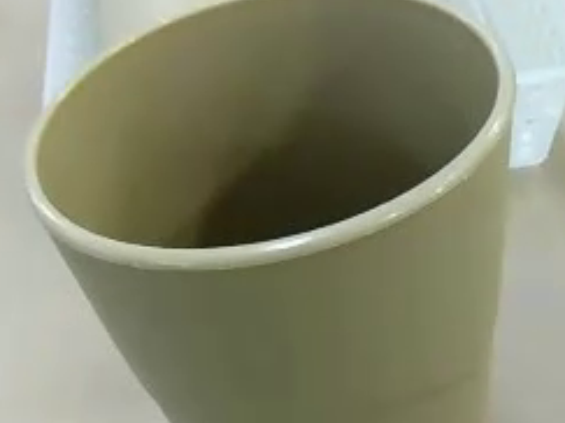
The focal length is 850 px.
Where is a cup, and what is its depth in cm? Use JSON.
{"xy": [287, 303], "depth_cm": 12.3}
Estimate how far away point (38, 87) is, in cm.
47.9
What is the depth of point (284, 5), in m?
0.17
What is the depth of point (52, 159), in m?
0.14
